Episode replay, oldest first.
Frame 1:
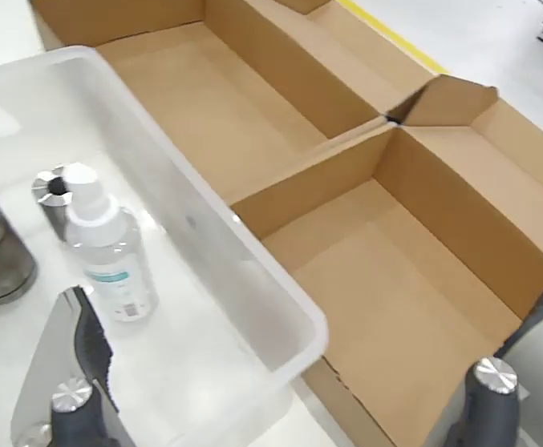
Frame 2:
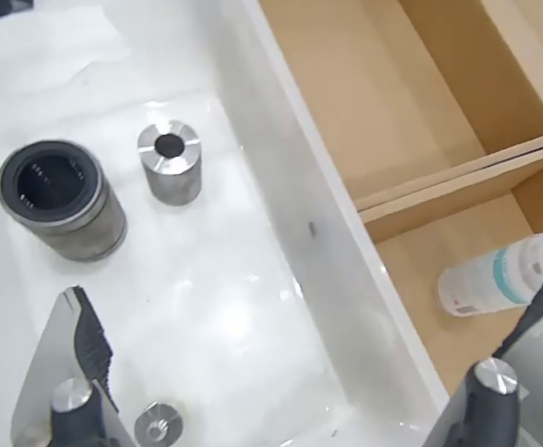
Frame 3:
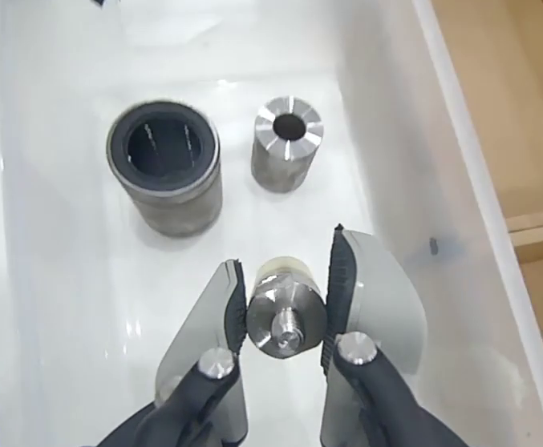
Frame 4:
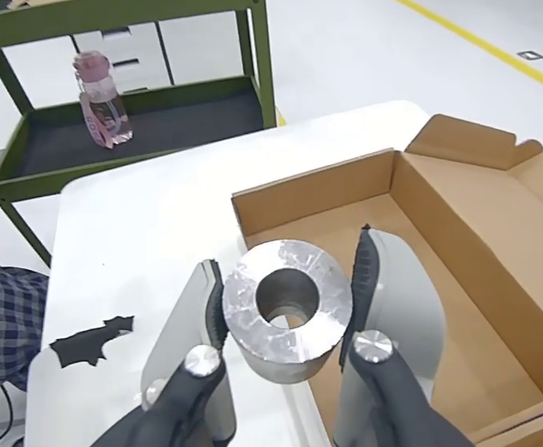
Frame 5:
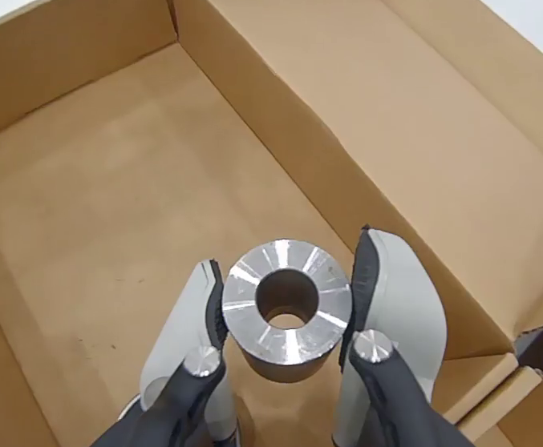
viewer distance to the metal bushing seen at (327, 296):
11 centimeters
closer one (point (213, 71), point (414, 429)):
point (414, 429)
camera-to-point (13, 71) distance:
26 centimeters
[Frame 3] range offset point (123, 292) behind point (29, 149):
5 centimeters
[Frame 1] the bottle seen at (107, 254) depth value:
22 centimeters
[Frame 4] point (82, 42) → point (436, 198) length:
190 centimeters
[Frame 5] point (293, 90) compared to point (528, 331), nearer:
point (528, 331)
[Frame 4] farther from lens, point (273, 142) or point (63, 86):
point (63, 86)
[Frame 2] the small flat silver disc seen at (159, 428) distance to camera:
19 centimeters
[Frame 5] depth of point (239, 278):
12 centimeters
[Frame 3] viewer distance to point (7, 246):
14 centimeters
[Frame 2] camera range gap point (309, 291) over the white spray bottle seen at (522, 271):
6 centimeters
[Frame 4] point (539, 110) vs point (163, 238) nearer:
point (163, 238)
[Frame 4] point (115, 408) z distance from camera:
35 centimeters
